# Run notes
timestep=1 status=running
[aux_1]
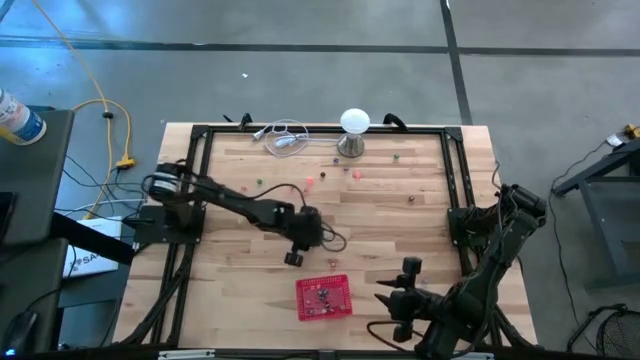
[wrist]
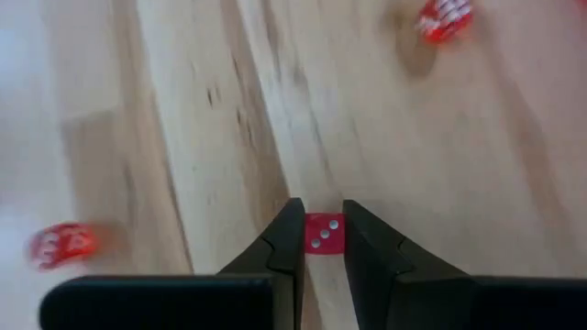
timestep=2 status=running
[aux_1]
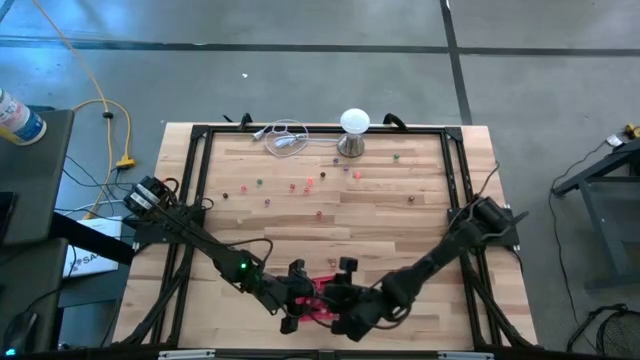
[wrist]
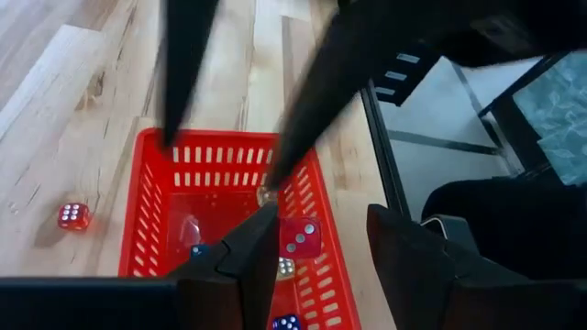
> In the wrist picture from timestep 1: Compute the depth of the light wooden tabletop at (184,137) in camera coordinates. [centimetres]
13 centimeters
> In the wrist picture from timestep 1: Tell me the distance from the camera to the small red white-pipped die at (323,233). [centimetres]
10 centimeters
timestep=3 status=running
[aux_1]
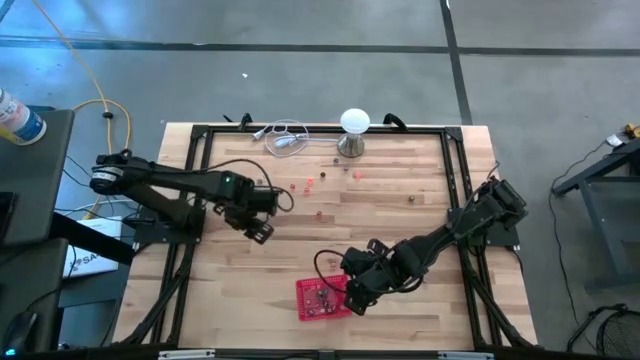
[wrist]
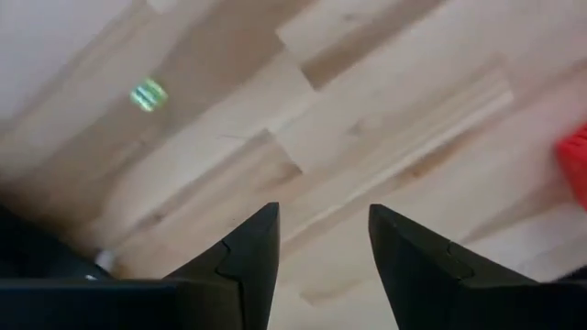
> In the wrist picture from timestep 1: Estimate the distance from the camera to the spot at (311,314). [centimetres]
12 centimeters
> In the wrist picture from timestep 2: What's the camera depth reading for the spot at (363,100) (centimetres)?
35 centimeters
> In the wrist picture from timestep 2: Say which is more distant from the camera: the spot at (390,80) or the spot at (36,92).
the spot at (390,80)
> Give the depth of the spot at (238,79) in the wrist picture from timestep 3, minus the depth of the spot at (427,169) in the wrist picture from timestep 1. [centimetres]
6 centimeters
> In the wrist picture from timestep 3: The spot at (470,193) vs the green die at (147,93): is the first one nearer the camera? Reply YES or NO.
NO
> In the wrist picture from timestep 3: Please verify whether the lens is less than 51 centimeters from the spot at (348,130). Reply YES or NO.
YES
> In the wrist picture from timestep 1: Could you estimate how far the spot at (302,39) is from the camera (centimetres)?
13 centimeters
